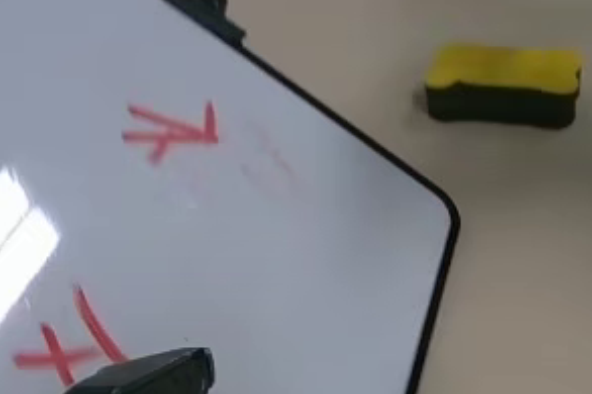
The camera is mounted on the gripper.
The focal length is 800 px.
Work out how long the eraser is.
0.065 meters.

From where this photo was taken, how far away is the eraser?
0.339 meters.

